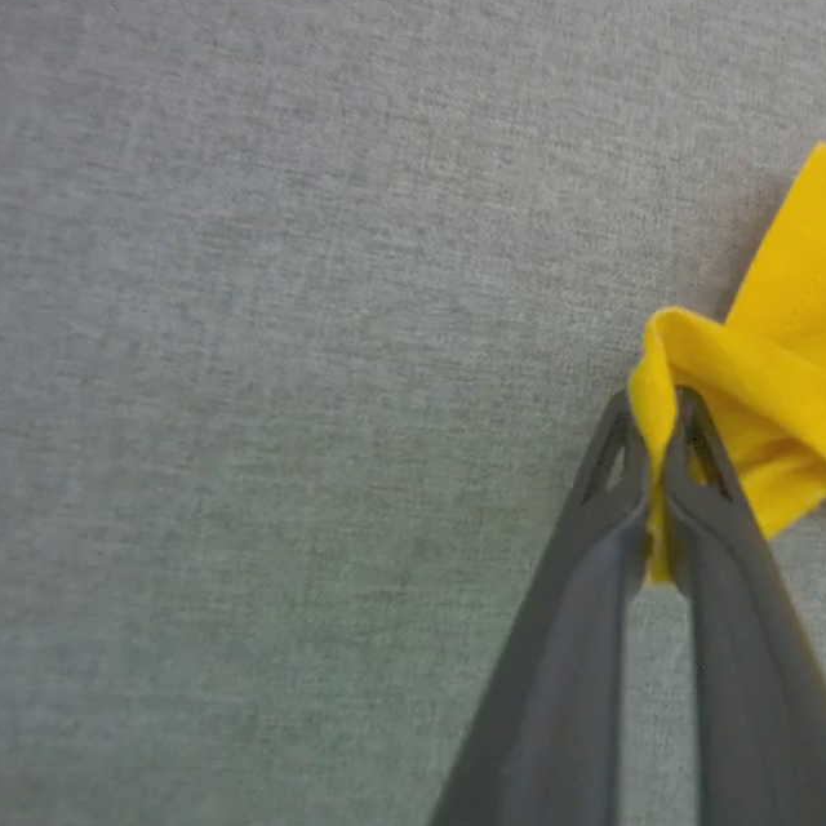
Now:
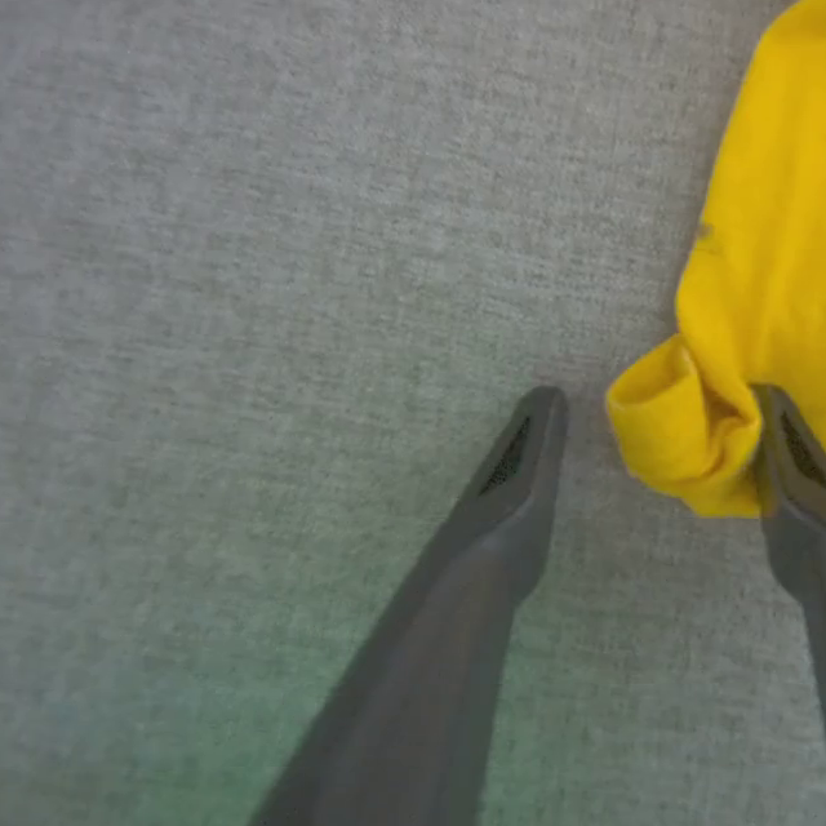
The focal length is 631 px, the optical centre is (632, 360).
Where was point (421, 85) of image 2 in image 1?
out of view
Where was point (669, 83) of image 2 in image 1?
out of view
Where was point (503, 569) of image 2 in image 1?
on the gripper
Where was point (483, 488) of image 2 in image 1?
on the gripper
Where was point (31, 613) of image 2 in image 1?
out of view
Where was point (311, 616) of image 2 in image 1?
out of view
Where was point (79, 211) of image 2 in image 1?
out of view
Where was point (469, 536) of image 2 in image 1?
on the gripper
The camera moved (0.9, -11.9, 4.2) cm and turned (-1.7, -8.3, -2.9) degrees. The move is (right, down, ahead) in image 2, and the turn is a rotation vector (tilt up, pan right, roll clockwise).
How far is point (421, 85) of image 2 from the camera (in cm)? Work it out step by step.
In image 1: out of view, so can't triangulate
Estimated depth ≈ 10.4 cm
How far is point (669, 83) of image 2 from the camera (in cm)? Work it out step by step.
In image 1: out of view, so can't triangulate
Estimated depth ≈ 11.1 cm
